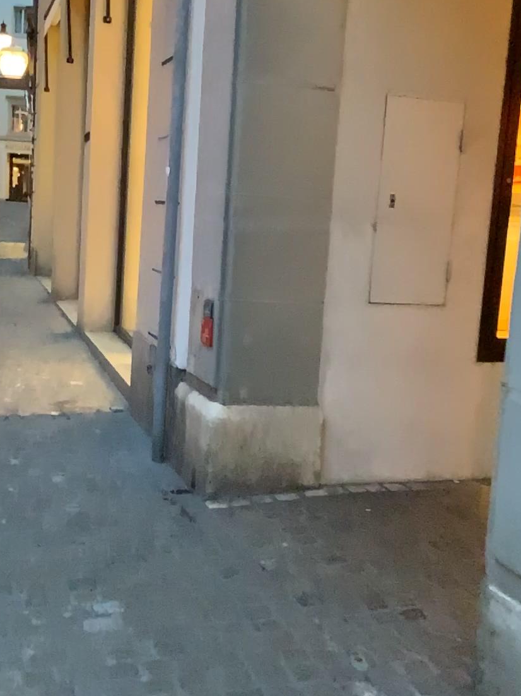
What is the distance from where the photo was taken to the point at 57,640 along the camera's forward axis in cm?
286

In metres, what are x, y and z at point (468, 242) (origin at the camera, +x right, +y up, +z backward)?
(0.93, 0.47, -4.53)

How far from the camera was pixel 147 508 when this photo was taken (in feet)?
13.4

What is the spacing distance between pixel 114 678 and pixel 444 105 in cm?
286

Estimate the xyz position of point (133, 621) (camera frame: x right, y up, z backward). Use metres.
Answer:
(-0.38, -0.82, -3.02)

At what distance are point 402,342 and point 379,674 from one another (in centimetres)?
198

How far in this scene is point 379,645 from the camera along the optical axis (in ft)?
9.60

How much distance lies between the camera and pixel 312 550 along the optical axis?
3.68 metres

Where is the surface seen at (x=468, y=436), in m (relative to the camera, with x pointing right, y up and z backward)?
(0.96, -0.41, -4.68)

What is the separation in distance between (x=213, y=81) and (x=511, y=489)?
98.8 inches

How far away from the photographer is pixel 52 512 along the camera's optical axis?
3959 mm

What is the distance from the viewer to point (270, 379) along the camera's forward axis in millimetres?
4300

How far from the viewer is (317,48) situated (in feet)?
13.5

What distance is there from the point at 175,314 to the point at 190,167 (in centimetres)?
70

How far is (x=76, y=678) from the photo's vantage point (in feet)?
8.67

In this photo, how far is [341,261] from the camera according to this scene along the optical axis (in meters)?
4.30
